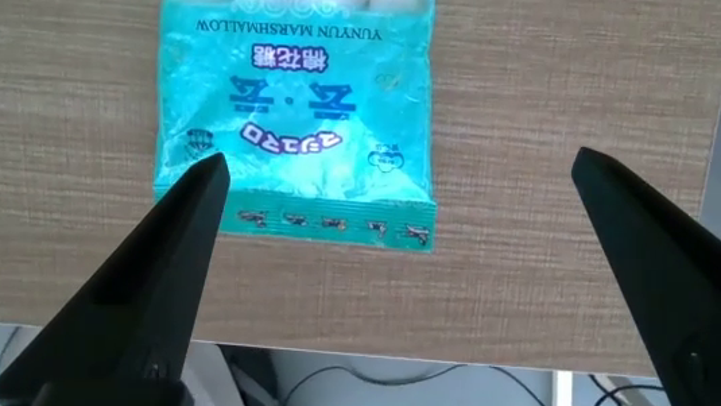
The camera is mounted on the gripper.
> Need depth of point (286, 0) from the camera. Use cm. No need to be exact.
It's 18 centimetres away.
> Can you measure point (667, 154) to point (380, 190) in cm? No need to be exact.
roughly 15 centimetres
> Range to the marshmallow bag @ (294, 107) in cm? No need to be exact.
20 centimetres, roughly.
